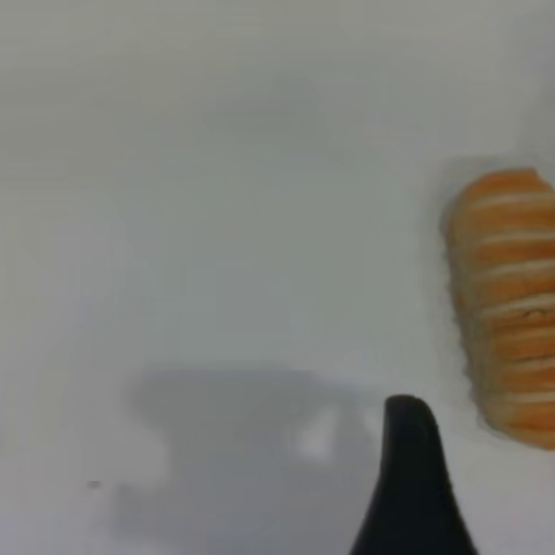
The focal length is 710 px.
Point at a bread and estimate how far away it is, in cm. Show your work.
Position in the image: (523, 301)
Endpoints: (496, 172), (553, 448)
Apparent span = √((553 − 496)² + (448 − 172)²) = 282 px
Physical span ≈ 15.0 cm
Distance = focal length × physical span / apparent span = 710 × 15.0 / 282 = 37.8 cm
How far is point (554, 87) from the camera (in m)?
0.448
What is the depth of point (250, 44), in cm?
44.3
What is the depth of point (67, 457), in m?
0.374
